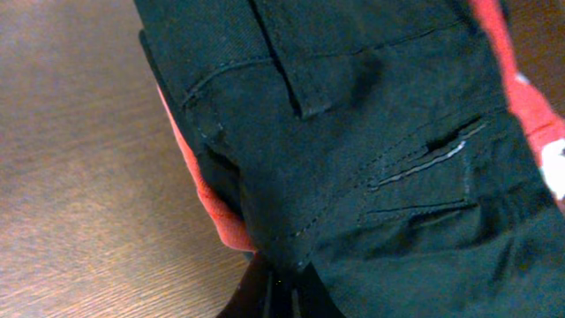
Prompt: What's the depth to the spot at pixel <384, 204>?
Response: Estimated at 222 mm.

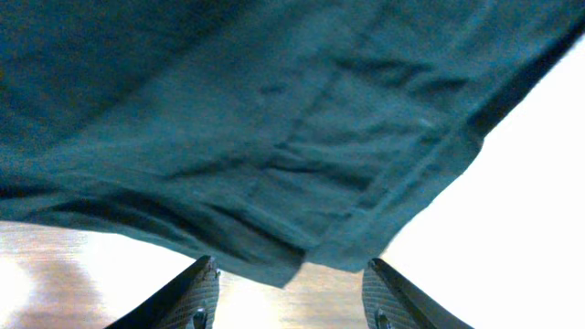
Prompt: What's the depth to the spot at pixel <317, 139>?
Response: Estimated at 152 mm.

